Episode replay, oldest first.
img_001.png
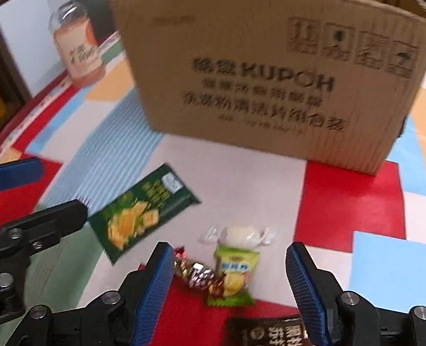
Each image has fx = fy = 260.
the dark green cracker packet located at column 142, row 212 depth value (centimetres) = 20.1
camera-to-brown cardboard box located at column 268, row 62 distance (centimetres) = 16.2
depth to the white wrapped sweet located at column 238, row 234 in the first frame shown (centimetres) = 18.1
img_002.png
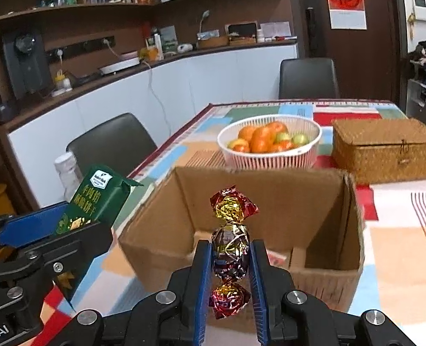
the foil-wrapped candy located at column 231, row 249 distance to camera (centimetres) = 11.0
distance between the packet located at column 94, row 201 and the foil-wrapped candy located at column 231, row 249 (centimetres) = 8.3
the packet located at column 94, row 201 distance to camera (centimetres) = 13.9
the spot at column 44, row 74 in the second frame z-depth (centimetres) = 119.1
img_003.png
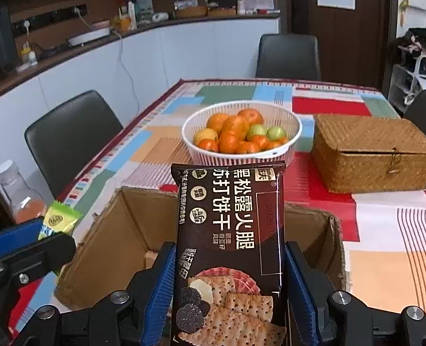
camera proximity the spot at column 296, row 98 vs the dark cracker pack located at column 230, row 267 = dark cracker pack located at column 230, row 267
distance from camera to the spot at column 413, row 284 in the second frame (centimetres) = 26.2
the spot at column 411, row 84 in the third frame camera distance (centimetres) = 150.8
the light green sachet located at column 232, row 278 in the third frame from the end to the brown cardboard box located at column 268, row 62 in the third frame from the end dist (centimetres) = 14.3
